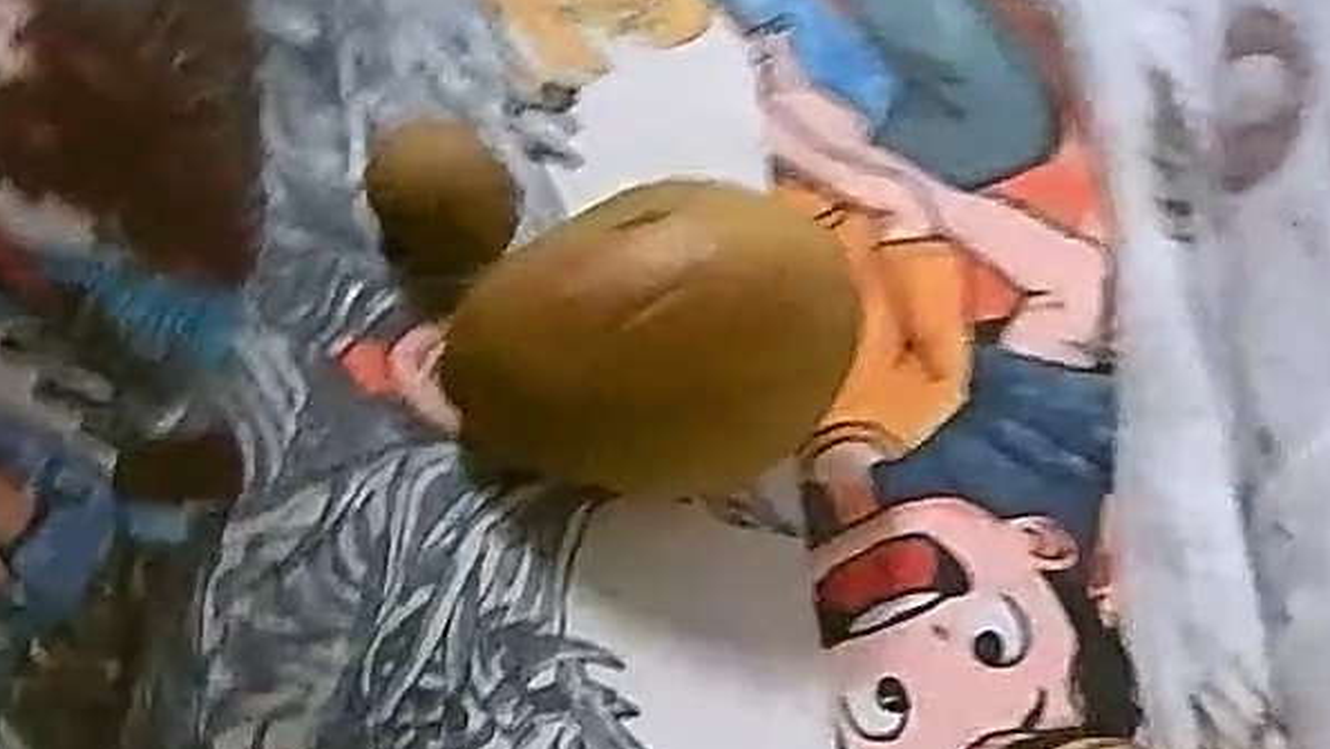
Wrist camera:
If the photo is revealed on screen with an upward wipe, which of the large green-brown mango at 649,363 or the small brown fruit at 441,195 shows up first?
the large green-brown mango

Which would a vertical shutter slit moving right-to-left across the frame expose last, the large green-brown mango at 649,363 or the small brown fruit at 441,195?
the small brown fruit

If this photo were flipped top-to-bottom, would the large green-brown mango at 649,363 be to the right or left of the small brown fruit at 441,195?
right

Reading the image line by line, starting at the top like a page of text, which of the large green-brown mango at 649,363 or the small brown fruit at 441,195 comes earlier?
the small brown fruit

